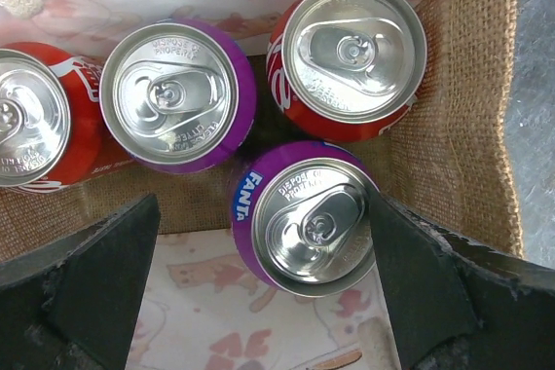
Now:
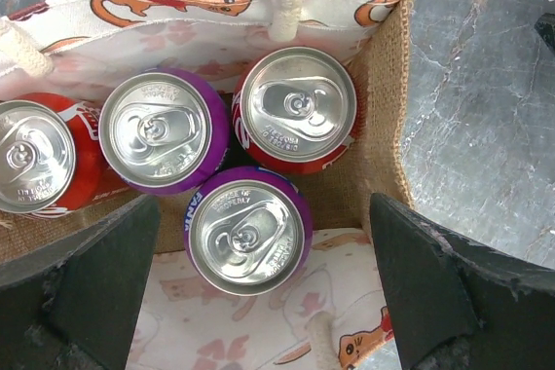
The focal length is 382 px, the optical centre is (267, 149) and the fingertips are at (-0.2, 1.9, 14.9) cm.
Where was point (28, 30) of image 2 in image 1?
out of view
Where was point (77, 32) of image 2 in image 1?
out of view
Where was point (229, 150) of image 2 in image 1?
[255, 122]
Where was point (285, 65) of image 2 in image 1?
[337, 4]
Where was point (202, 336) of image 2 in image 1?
[215, 329]
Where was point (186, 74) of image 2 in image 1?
[206, 27]
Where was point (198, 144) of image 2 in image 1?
[220, 114]
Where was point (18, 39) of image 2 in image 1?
out of view
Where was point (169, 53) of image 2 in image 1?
out of view
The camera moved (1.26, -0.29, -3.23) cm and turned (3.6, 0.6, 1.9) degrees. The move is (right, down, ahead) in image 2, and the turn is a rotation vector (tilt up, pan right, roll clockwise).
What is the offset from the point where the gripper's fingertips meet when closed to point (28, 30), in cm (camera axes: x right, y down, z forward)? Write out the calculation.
Match in image 1: out of view, so can't triangulate
Depth by eye ≈ 15.1 cm
Right of the camera ≈ -9.6 cm
Down from the camera ≈ -4.8 cm
From the fingertips = (right, down, depth) − fingertips = (-9.6, -4.8, 15.1) − (-0.2, 1.9, 14.9) = (-9.4, -6.7, 0.2) cm
Between the fingers? no
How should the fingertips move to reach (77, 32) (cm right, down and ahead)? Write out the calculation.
Match in image 1: out of view, so can't triangulate
Depth by eye ≈ 16.2 cm
Right of the camera = (x − centre x) × depth / focal length = (77 − 267) × 16.2 / 382 = -8.1 cm
Down from the camera = (y − centre y) × depth / focal length = (32 − 149) × 16.2 / 382 = -5.0 cm
From the fingertips = (right, down, depth) − fingertips = (-8.1, -5.0, 16.2) − (-0.2, 1.9, 14.9) = (-7.9, -6.9, 1.3) cm
Between the fingers? no
